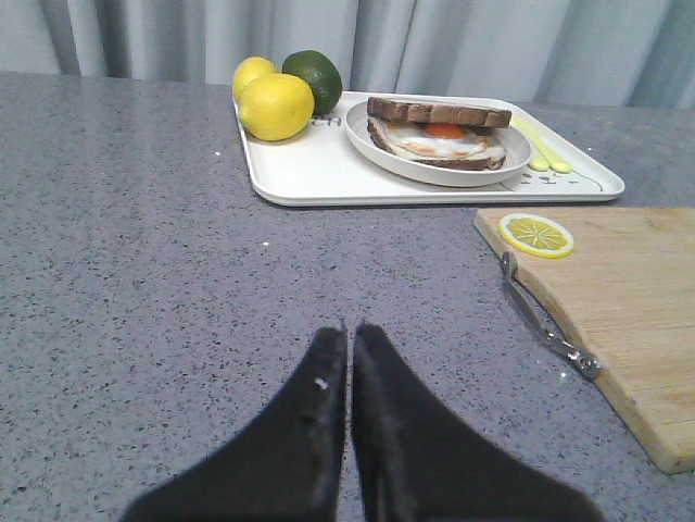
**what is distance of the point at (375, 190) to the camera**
491 millimeters.

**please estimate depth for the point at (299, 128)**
I'd estimate 549 millimeters.

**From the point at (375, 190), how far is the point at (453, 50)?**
Approximately 364 millimeters.

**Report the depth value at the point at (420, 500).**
It's roughly 61 millimeters from the lens.

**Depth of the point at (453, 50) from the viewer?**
Roughly 754 millimeters.

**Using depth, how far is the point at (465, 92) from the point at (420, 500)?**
approx 789 millimeters

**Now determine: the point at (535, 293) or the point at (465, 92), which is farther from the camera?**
The point at (465, 92), it's more distant.

